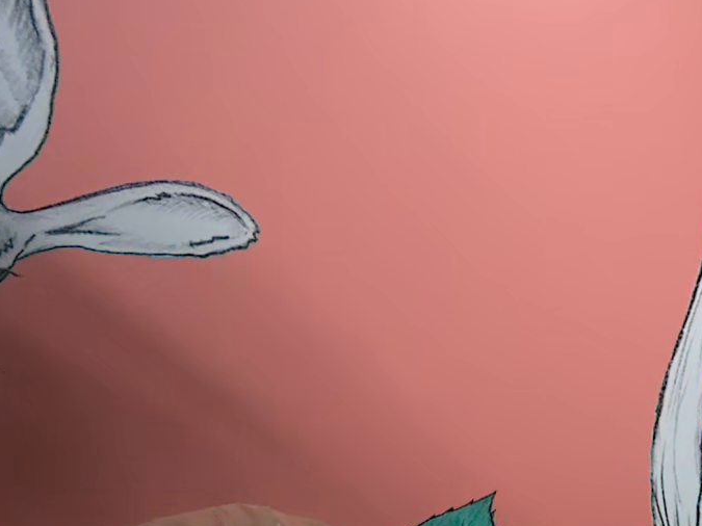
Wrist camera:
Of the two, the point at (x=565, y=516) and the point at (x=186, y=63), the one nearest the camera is the point at (x=186, y=63).
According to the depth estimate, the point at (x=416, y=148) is 401 mm from the camera.
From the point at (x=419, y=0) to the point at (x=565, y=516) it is 439 mm.
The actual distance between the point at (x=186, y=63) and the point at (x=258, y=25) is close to 37 mm.
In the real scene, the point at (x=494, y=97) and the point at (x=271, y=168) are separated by 126 mm, point to point.
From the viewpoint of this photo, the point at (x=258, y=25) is 358 mm away.
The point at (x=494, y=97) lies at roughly 391 mm from the camera.
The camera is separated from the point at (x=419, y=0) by 360 mm.
